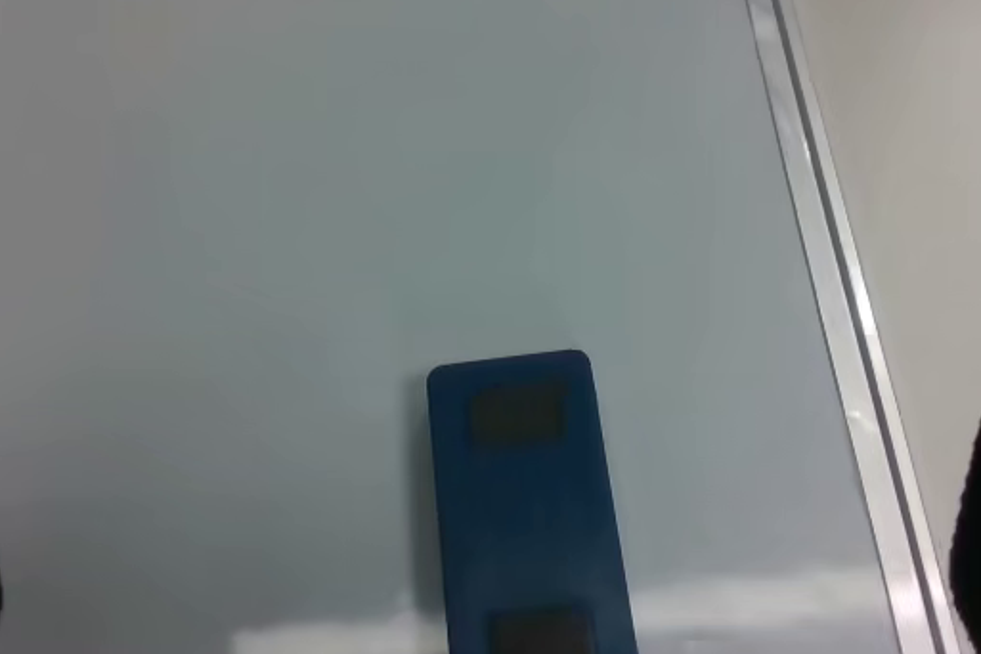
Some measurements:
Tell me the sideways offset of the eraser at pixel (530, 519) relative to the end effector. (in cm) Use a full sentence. The left-right offset of the eraser at pixel (530, 519) with respect to the end effector is 2.7 cm to the right.
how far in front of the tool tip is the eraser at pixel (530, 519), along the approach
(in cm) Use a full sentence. The approach-axis offset between the TCP and the eraser at pixel (530, 519) is 19.3 cm.
